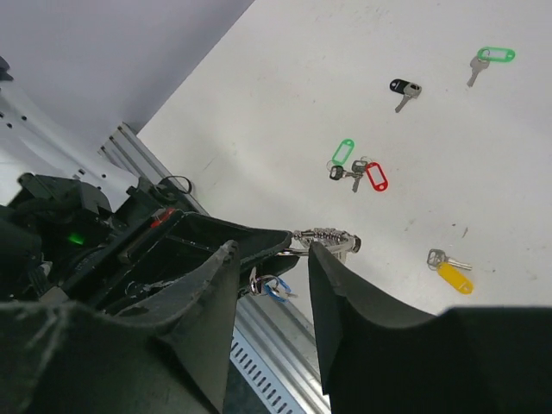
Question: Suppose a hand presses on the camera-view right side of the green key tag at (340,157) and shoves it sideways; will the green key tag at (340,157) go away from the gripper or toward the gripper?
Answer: Toward the gripper.

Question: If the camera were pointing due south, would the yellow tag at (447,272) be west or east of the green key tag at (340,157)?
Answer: West.

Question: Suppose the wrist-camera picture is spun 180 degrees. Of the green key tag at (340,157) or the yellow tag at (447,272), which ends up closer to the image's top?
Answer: The yellow tag.

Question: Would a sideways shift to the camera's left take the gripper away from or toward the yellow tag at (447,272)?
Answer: Away from.

